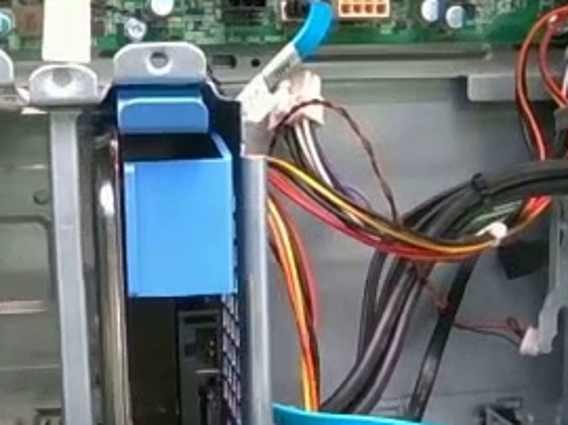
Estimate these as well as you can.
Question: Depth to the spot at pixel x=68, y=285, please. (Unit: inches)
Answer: 6 inches

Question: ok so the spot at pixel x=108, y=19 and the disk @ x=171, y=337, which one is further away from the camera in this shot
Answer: The spot at pixel x=108, y=19

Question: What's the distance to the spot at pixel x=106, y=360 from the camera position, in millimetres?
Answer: 167 millimetres

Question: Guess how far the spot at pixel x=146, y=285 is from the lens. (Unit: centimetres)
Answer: 16 centimetres

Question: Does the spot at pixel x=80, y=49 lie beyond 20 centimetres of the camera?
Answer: Yes

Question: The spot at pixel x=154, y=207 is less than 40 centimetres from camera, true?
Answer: Yes

